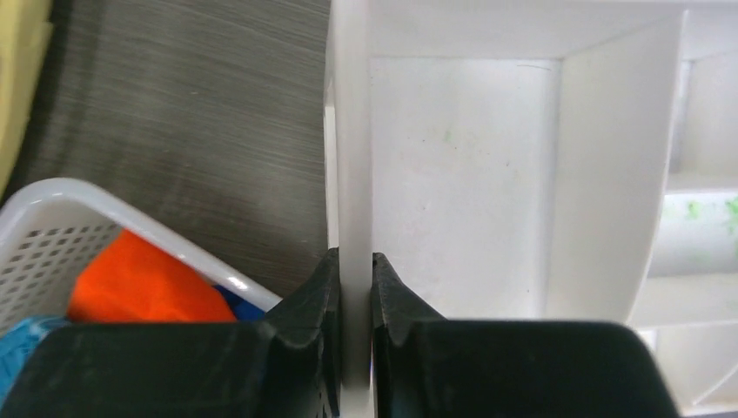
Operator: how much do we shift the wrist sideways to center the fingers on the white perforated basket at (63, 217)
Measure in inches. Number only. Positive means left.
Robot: +8.0
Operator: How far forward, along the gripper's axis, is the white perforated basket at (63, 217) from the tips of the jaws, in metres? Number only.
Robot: 0.080
